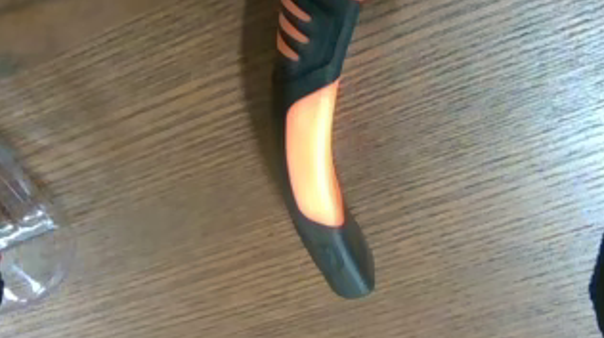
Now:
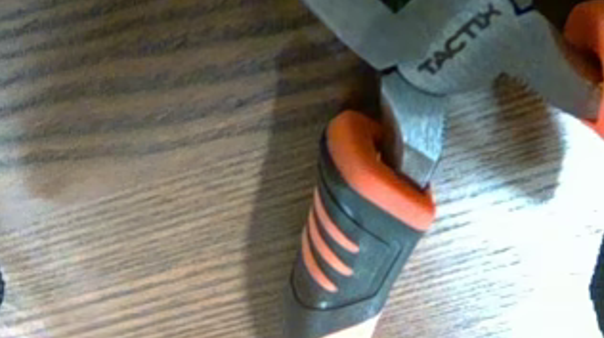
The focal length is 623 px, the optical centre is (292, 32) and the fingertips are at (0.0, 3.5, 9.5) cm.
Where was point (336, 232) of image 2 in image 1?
[295, 9]
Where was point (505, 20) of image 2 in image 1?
out of view
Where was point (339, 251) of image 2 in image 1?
[297, 23]
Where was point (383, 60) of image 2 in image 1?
out of view
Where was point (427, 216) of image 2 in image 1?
out of view
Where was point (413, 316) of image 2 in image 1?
[383, 122]
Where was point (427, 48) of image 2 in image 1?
out of view
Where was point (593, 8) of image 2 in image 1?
out of view
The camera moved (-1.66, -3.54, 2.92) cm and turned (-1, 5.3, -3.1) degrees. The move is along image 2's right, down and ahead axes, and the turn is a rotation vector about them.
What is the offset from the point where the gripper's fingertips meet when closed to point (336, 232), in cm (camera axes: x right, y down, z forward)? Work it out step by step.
Match in image 1: (295, 9)
Lens distortion: small
Corrected for the turn = (295, 9) rotated by (1, -5.3, 3.1) degrees = (239, -3)
Parallax in y = -3 - 232 = -235 px
Pixels from centre = -3 - 32 = -35 px
Depth = (focal length * move down - pixels from centre * move ahead) / parallax = (623 * (-3.54) - (-35) * 2.92) / (-235) = (-2205.42 - (-102.2)) / (-235) = -2103.22 / (-235) = 8.9 cm
Right of the camera = (x - centre x) * depth / focal length = (336 - 292) * 8.9 / 623 = 0.6 cm
Down from the camera = (y - centre y) * depth / focal length = (232 - 32) * 8.9 / 623 = 2.9 cm
Offset = (right, down, depth) - fingertips = (0.6, 2.9, 8.9) - (0.0, 3.5, 9.5) = (0.6, -0.6, -0.6) cm
Would closing now pinch that exact spot? yes
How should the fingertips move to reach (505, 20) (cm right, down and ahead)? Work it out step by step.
Match in image 1: out of view, so can't triangulate
Depth ~ 7.5 cm
Right of the camera = (x - centre x) * depth / focal length = (505 - 292) * 7.5 / 623 = 2.6 cm
Down from the camera = (y - centre y) * depth / focal length = (20 - 32) * 7.5 / 623 = -0.1 cm
Offset = (right, down, depth) - fingertips = (2.6, -0.1, 7.5) - (0.0, 3.5, 9.5) = (2.6, -3.6, -2.0) cm
Would closing now pinch that exact spot? no
